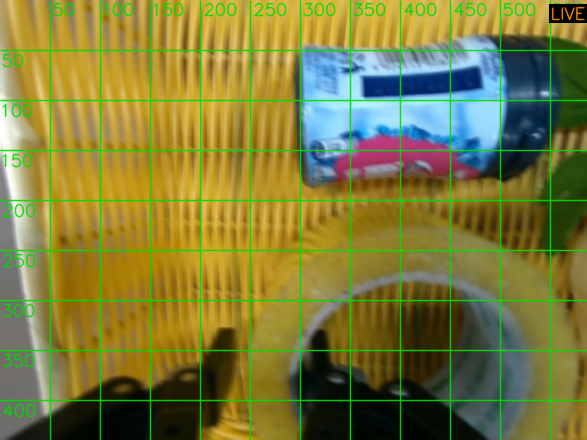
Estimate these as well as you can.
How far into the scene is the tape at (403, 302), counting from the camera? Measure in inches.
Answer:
6.7
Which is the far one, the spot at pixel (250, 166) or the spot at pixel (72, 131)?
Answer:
spot at pixel (250, 166)
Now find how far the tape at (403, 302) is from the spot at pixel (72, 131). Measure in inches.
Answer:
6.0
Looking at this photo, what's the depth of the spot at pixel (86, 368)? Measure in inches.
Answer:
5.1
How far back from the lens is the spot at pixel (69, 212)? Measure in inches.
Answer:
4.7
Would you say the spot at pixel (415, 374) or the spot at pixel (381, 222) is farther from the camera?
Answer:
spot at pixel (415, 374)
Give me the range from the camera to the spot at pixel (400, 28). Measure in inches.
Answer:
5.6
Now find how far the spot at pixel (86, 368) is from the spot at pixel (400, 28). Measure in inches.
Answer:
7.1
